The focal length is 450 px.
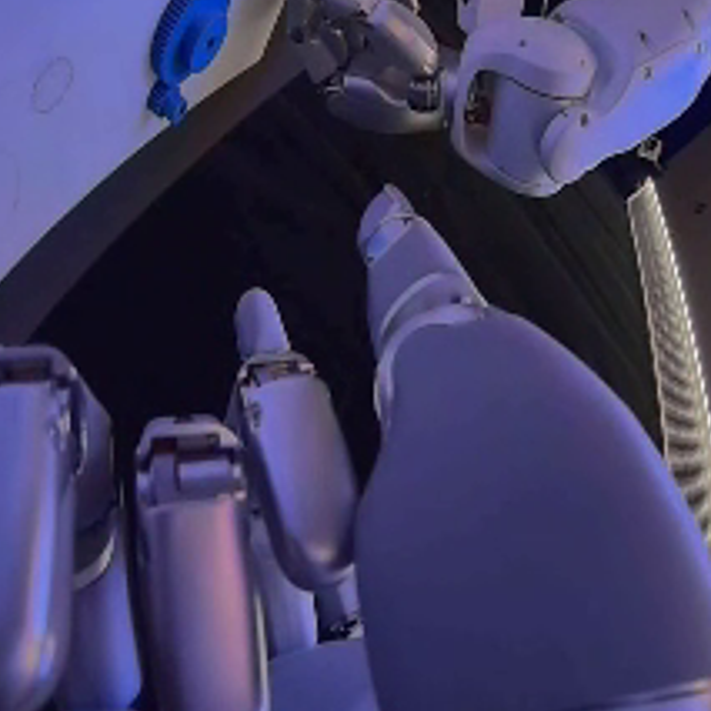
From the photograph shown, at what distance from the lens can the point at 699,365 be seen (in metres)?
1.57

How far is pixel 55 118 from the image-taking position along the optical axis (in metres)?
0.18

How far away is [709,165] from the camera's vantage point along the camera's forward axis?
2.11 m

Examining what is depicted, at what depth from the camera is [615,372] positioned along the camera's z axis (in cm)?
157.9

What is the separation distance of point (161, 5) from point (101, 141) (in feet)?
0.24

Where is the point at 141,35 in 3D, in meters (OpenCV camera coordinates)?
(-0.116, -0.137, 0.205)

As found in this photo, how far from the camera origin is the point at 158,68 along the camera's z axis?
9.00 inches

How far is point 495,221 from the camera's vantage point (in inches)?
59.32

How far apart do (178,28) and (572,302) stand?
167.5 centimetres

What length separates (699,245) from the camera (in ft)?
6.25

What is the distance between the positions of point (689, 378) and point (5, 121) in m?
2.12

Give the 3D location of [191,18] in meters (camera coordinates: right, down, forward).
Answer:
(-0.094, -0.152, 0.219)

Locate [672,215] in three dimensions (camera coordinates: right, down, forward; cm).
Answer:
(186.2, -68.6, 220.6)

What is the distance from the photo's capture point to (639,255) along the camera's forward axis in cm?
229.9

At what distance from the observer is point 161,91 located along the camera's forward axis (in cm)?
25.0

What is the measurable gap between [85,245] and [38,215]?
0.10 meters
